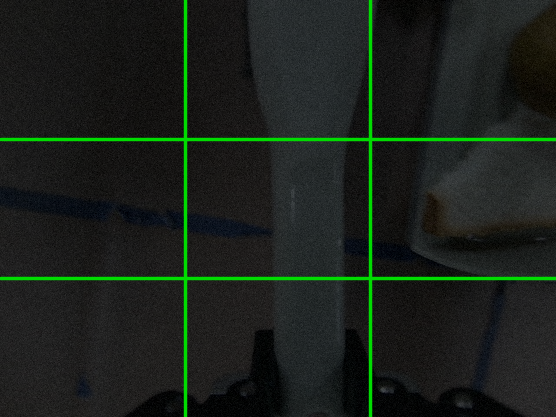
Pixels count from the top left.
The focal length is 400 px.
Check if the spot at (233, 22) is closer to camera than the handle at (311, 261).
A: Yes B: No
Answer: B: No
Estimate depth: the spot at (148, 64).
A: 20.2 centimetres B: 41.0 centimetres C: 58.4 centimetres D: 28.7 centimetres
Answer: A: 20.2 centimetres
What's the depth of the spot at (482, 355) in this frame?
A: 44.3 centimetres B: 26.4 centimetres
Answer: B: 26.4 centimetres
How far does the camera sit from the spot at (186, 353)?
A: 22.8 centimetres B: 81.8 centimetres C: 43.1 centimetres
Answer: A: 22.8 centimetres
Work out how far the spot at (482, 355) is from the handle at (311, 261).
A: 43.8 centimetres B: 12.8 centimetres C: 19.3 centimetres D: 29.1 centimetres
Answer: C: 19.3 centimetres
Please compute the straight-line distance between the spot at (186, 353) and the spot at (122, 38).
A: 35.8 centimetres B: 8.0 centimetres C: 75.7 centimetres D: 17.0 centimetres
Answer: D: 17.0 centimetres
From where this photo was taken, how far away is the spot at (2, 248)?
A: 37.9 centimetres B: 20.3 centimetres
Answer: B: 20.3 centimetres
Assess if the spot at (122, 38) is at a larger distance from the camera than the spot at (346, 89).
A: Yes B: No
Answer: A: Yes
